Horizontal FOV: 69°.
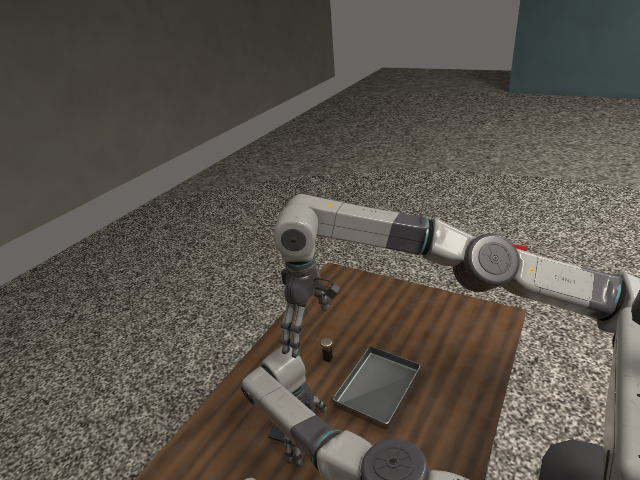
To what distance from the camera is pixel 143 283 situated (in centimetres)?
326.5

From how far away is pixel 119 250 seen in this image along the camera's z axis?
3687mm

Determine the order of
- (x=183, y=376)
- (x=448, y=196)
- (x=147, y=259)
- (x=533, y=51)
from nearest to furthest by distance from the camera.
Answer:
(x=183, y=376)
(x=147, y=259)
(x=448, y=196)
(x=533, y=51)

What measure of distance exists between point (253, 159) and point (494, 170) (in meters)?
2.540

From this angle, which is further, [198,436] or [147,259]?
[147,259]

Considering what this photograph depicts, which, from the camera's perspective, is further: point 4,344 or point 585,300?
point 4,344

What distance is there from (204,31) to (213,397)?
5.195 m

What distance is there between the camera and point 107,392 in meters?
2.433

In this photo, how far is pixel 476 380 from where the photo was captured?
4.099 ft

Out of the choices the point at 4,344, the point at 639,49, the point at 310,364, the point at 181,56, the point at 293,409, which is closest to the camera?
the point at 293,409

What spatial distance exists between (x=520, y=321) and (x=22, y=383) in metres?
2.573

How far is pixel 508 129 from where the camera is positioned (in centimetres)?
531.9

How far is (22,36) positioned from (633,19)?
6508mm

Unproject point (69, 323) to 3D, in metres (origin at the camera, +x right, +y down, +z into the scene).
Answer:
(-1.603, 0.534, 2.950)

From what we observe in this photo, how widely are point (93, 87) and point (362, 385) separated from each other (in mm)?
4256

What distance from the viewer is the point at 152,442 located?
7.056 feet

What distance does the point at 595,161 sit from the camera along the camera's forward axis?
438.5 cm

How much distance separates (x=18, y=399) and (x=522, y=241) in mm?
3291

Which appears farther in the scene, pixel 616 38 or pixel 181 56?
pixel 616 38

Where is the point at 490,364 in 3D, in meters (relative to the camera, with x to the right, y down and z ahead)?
(0.478, 0.349, 1.293)

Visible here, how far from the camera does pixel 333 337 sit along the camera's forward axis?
143.5 cm

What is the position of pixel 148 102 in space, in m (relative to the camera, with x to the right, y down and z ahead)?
(-1.839, -1.474, 4.944)

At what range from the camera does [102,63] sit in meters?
4.397
